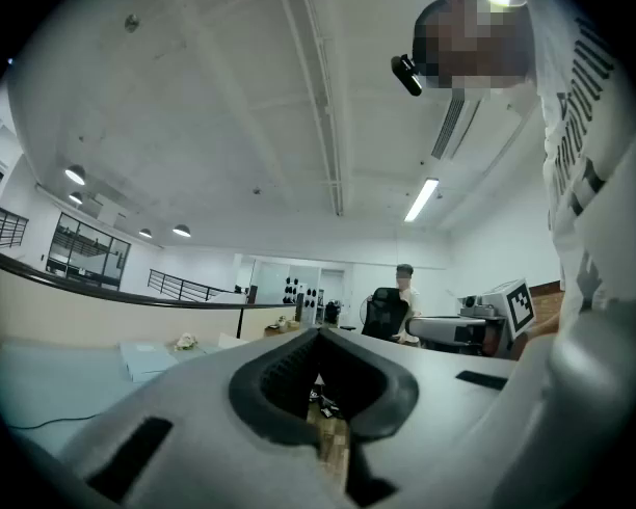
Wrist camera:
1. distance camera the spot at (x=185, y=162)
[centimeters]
Close to 259.0 centimeters.
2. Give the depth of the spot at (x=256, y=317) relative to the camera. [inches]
Roughly 65.5 inches.
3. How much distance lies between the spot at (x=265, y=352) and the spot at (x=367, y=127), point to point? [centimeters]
They're about 264.8 centimeters apart.
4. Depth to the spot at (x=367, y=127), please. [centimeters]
Estimated at 180.3 centimeters.
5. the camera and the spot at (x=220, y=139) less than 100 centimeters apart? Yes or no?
no
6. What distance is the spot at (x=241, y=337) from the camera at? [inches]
That's 54.7 inches.
